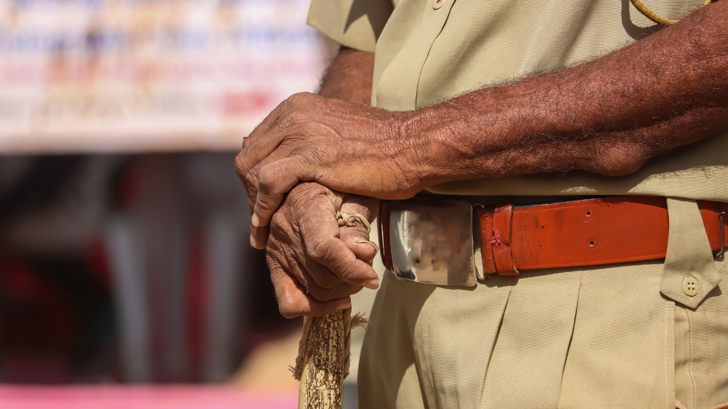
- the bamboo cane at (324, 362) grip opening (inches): 1.1
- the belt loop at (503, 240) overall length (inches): 1.7
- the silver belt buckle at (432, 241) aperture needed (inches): 2.6
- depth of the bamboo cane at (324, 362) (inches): 15.8
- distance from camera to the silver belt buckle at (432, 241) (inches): 16.2
